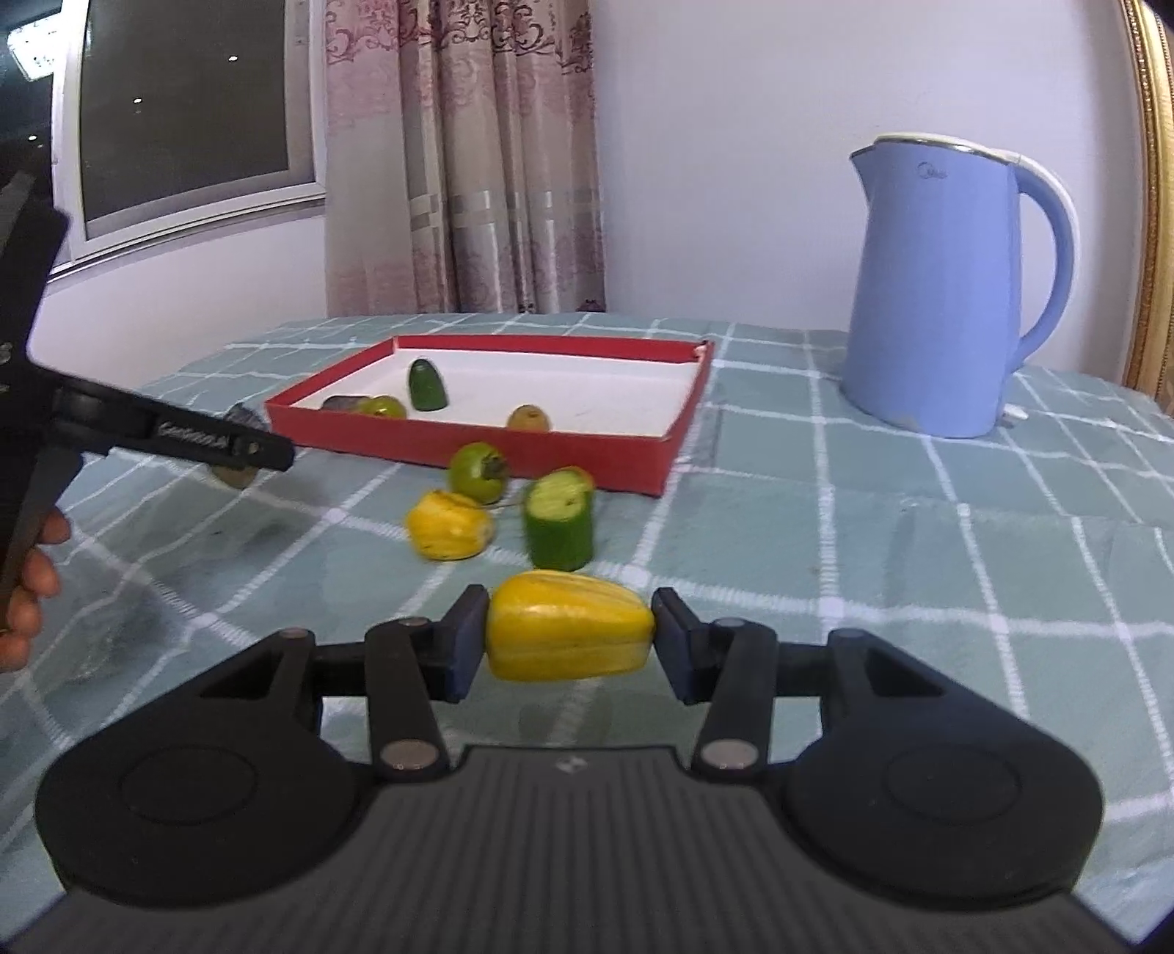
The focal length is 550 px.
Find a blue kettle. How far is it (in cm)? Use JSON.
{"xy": [935, 346], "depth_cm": 33.5}
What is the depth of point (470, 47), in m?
0.818
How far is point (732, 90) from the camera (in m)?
0.995
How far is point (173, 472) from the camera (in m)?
0.366
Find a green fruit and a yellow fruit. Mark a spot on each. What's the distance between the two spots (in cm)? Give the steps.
Green fruit: pixel (478, 472), depth: about 29.1 cm
Yellow fruit: pixel (446, 525), depth: about 25.4 cm
Gap in the image plane: about 2.6 cm
Depth gap = 29.1 - 25.4 = 3.7 cm
Straight-line distance = sqrt(gap in the image plane^2 + depth gap^2) = sqrt(2.6^2 + 3.7^2) = 4.5 cm
